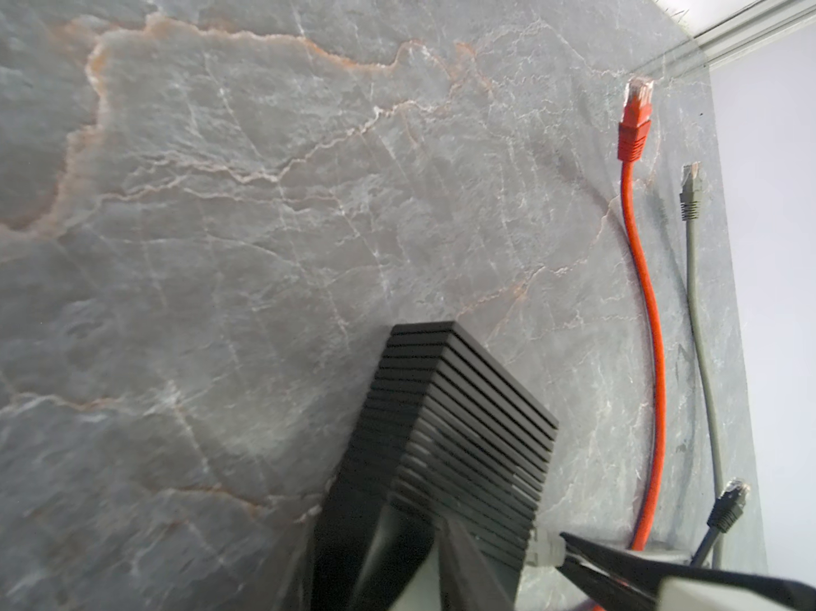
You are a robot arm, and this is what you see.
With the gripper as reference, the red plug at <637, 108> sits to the right.
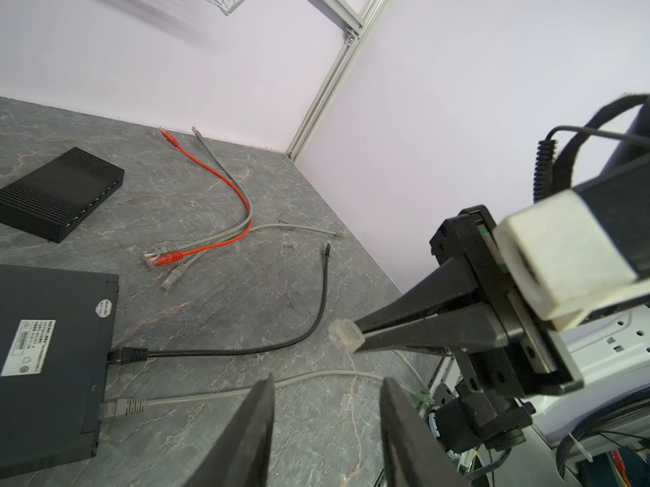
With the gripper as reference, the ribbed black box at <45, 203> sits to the left.
